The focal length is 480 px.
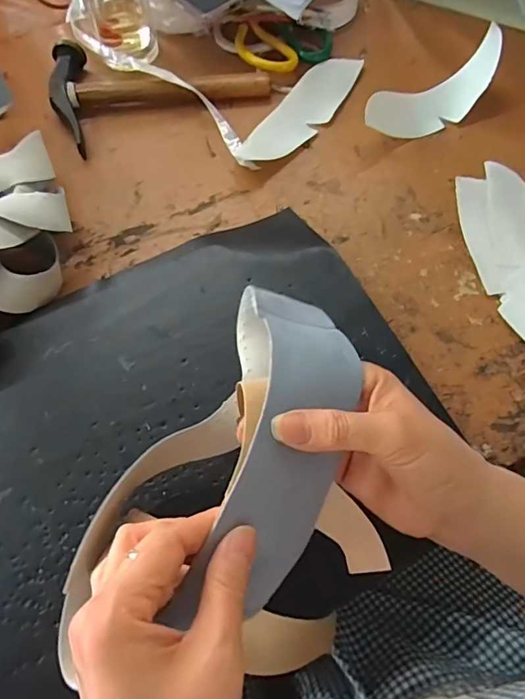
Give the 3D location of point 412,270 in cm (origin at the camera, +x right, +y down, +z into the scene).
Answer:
(14.1, -7.4, 44.9)

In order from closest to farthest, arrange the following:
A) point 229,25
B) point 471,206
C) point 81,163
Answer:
1. point 471,206
2. point 81,163
3. point 229,25

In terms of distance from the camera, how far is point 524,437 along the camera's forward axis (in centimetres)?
38.1

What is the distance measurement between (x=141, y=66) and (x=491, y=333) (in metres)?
0.463

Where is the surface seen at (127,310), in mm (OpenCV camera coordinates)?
(-116, -34, 411)

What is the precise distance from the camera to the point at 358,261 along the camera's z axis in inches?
17.89

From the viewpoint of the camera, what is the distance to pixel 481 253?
0.437 m

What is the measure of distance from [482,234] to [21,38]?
581mm

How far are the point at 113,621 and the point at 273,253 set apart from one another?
0.320m

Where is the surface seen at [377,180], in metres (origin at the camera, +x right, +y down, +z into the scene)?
(0.117, -0.172, 0.487)

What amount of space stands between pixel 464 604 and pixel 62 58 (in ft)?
2.233

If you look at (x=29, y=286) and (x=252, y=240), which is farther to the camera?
(x=252, y=240)

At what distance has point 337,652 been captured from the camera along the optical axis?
0.382 metres

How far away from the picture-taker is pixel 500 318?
422 millimetres

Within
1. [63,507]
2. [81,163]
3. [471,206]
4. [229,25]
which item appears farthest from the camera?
[229,25]

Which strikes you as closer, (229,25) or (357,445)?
(357,445)

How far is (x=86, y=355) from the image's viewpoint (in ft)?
1.292

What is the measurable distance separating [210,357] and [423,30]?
1.589ft

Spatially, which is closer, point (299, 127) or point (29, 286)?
point (29, 286)

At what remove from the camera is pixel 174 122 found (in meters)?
0.516

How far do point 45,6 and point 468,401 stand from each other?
728mm

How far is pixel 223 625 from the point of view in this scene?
20.2 cm

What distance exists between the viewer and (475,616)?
1.326 feet
